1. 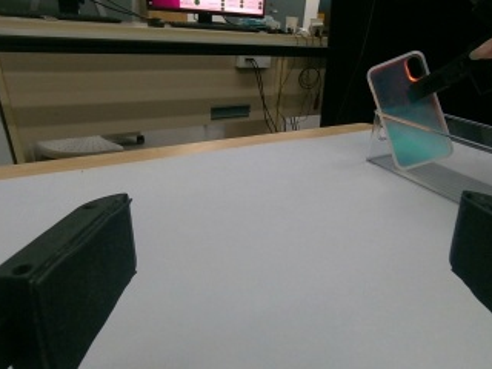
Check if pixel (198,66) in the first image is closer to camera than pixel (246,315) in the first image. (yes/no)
No.
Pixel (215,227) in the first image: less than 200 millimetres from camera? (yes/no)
No.
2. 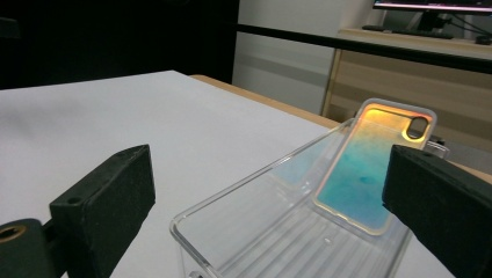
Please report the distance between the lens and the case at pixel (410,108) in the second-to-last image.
It's about 427 millimetres away.
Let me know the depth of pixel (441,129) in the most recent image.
Around 1181 millimetres.
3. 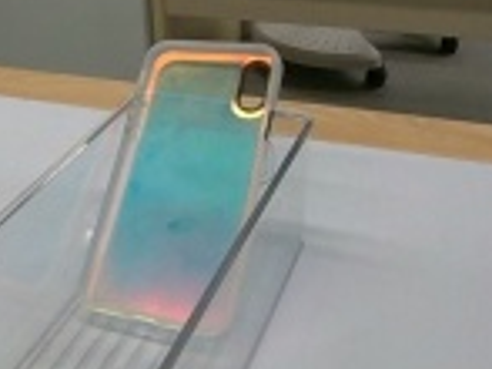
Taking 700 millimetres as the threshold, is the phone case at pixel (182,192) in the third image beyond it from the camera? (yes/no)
No.
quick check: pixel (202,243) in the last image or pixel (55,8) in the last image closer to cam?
The nearer one is pixel (202,243) in the last image.
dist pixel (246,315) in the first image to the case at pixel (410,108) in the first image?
353 millimetres
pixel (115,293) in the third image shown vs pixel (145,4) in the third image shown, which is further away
Pixel (145,4) in the third image shown sits farther back.
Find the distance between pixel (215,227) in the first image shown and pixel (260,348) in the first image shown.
My estimate is 132 millimetres.
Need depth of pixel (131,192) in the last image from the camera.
I'd say 357 millimetres.
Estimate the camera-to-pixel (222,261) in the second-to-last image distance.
191 millimetres or so.
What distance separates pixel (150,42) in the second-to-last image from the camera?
Roughly 1389 millimetres.
